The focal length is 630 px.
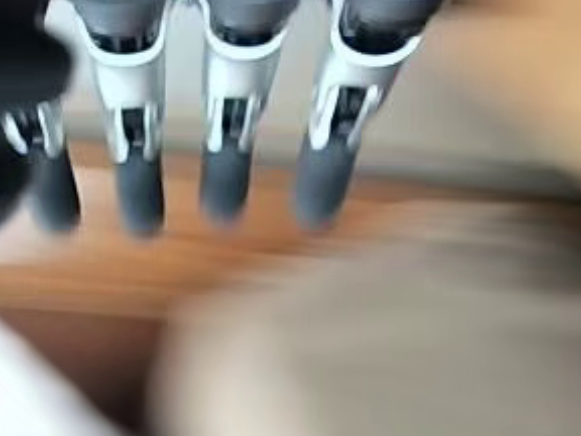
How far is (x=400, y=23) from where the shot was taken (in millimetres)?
142

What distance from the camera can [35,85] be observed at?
0.235 ft

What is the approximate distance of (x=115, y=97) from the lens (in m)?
0.162

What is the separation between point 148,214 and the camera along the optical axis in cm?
19.7
